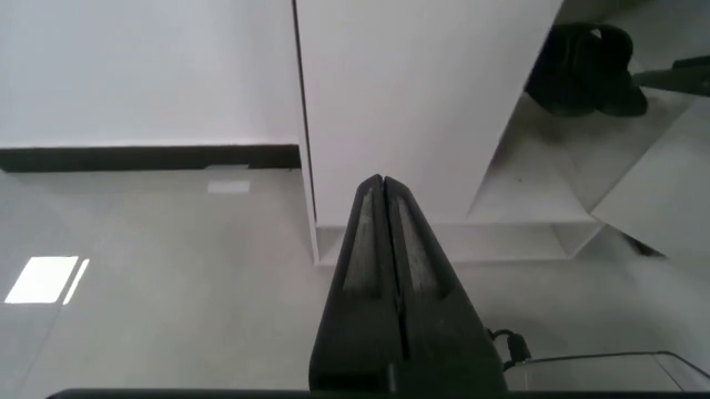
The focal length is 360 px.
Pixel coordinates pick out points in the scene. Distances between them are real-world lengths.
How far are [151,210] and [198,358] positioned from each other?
0.26 meters

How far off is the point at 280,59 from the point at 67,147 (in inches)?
16.04

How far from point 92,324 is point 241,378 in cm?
21.7

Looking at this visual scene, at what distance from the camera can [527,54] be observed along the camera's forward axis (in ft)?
1.00

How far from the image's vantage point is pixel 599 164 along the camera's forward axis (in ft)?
1.56

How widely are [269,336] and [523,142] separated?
1.556 ft

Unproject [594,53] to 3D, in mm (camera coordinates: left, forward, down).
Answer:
(-263, 389, -166)

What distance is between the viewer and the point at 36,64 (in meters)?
0.50

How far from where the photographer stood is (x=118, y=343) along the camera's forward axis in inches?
18.20

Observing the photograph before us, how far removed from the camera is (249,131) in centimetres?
59.5

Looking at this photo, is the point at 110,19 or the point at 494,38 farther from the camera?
the point at 110,19

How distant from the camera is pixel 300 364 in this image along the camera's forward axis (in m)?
0.45

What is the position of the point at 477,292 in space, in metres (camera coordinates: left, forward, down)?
(-0.180, 0.522, 0.126)

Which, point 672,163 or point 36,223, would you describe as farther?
point 36,223

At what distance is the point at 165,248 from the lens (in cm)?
54.2

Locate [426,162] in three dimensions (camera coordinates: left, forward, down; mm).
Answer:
(-80, 393, -47)

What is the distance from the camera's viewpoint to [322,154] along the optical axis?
378 millimetres

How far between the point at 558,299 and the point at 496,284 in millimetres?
91

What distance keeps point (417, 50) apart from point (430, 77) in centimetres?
2.9

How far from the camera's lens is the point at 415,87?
12.78 inches

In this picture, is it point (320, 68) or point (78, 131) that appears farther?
point (78, 131)
